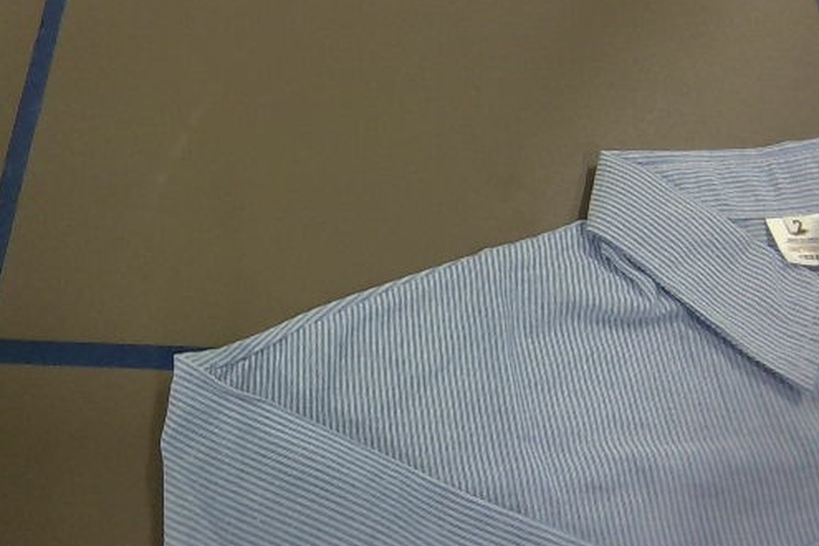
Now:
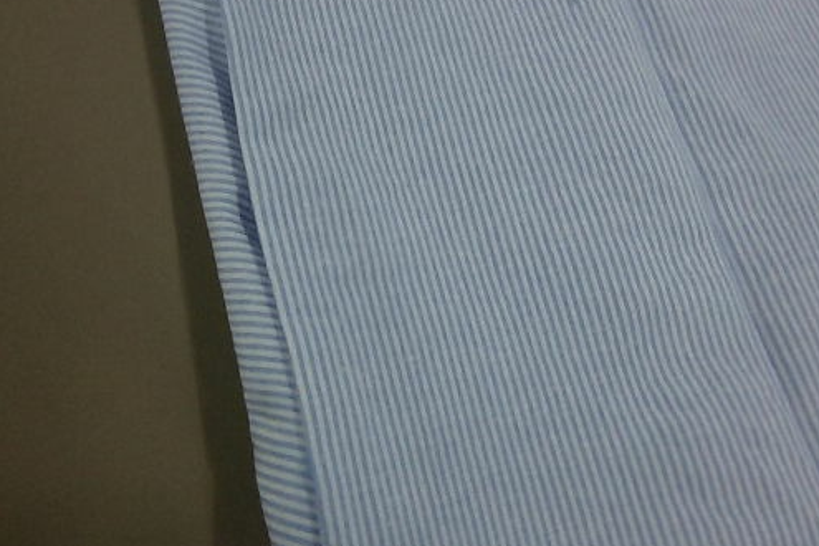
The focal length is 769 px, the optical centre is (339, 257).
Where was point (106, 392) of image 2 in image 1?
out of view
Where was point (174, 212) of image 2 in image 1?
out of view
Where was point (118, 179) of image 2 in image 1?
out of view
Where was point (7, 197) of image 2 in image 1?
out of view
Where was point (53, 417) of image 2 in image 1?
out of view
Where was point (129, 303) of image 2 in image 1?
out of view
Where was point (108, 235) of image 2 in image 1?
out of view
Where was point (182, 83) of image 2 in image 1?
out of view
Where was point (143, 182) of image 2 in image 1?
out of view
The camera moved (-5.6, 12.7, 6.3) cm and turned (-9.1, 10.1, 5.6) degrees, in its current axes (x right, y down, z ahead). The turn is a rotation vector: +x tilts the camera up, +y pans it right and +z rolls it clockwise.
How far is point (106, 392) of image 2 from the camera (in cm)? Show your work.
Same point in image 1: out of view, so can't triangulate
Estimated depth ≈ 18.4 cm
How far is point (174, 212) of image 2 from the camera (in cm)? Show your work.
Same point in image 1: out of view, so can't triangulate
Estimated depth ≈ 19.9 cm
